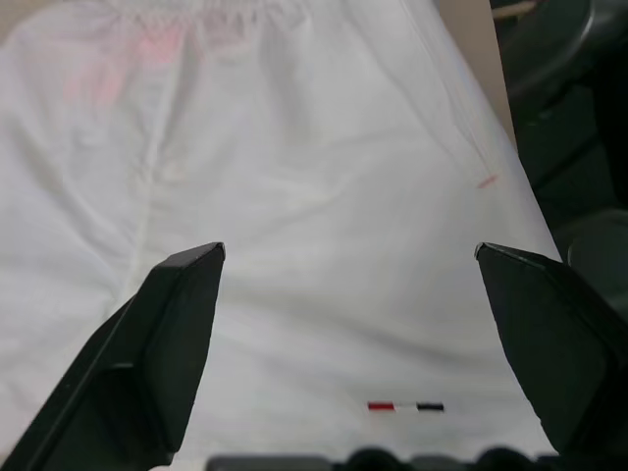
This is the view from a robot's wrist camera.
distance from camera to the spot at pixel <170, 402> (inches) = 2.7
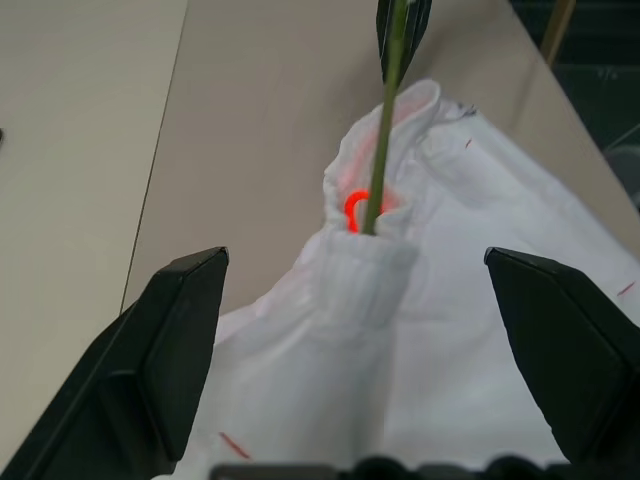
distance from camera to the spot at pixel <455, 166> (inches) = 11.5
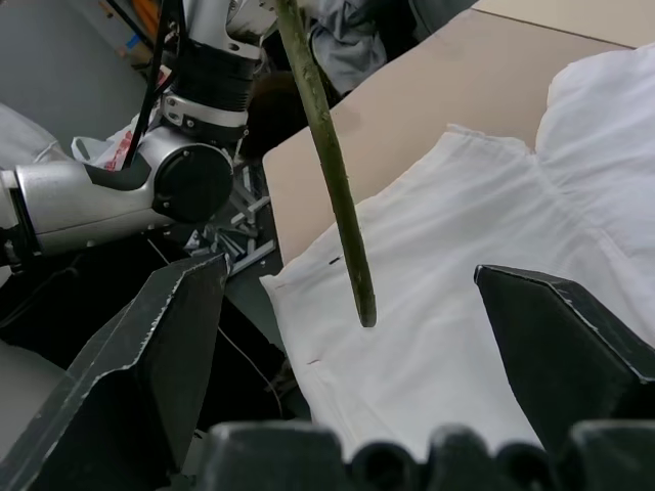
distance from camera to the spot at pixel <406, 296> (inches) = 12.7
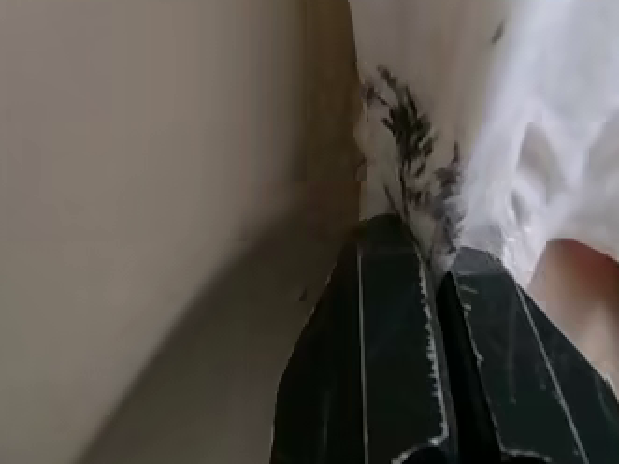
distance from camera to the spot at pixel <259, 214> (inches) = 3.4
